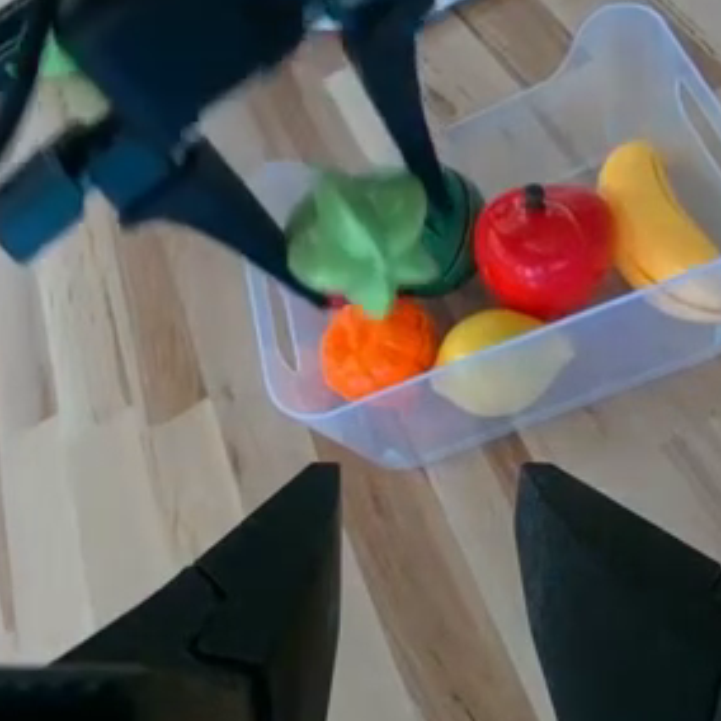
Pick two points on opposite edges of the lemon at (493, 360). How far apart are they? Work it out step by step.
True size ≈ 4.3 cm
Edges: (451, 332), (542, 392)
Size in pixels = sqrt((542 - 451)^2 + (392 - 332)^2) = 109 px
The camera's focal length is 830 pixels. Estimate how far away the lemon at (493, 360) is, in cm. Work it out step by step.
Depth = focal length * true size / size in pixels = 830 * 4.3 / 109 = 32.7 cm
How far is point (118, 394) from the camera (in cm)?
45.2
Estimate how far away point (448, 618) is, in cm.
33.0
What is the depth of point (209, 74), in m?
0.237
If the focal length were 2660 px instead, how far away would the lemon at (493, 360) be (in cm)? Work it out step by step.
Depth = focal length * true size / size in pixels = 2660 * 4.3 / 109 = 104.9 cm
